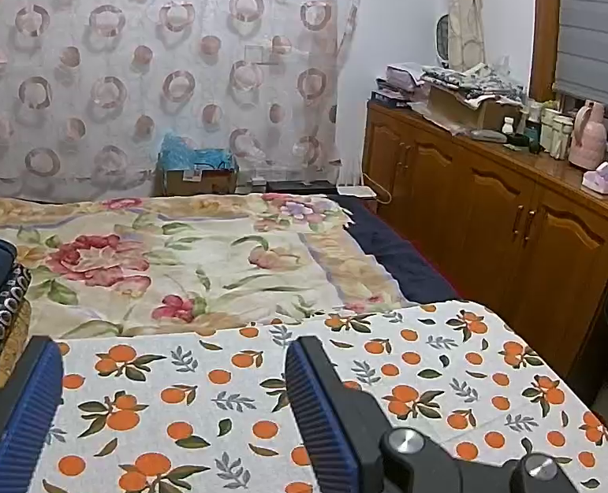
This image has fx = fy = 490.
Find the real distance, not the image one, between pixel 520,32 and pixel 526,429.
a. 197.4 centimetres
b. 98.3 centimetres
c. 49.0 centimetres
a. 197.4 centimetres

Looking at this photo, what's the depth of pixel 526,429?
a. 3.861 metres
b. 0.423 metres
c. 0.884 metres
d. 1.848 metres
b. 0.423 metres

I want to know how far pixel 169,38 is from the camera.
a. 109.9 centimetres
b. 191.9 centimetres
b. 191.9 centimetres

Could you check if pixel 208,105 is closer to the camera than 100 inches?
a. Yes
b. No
a. Yes

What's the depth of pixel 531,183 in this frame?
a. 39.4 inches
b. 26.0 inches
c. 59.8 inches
c. 59.8 inches

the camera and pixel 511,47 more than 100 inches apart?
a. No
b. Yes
a. No

